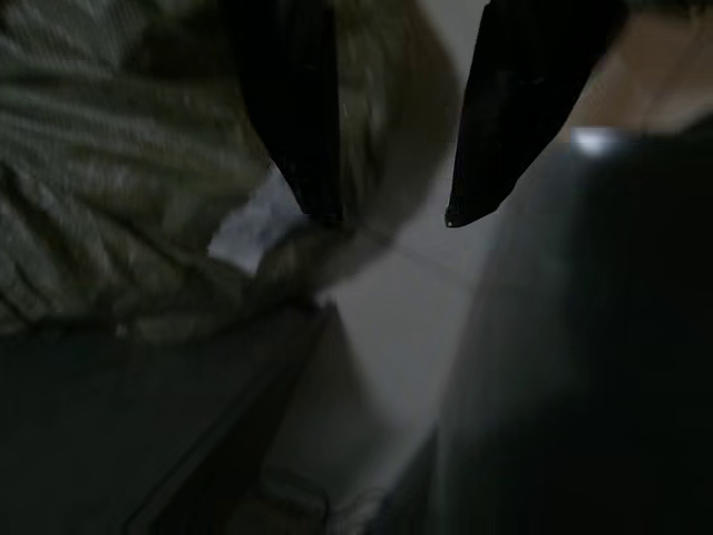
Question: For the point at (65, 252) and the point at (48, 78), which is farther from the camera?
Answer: the point at (65, 252)

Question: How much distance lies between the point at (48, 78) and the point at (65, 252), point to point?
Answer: 15.5 centimetres or so.

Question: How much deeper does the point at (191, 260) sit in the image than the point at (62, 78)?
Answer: by 11.7 centimetres

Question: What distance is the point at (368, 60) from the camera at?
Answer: The camera is 45.8 centimetres from the point at (368, 60).

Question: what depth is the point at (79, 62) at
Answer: 34.5 centimetres or so.

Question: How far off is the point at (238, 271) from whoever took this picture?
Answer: It's 50.1 centimetres away.

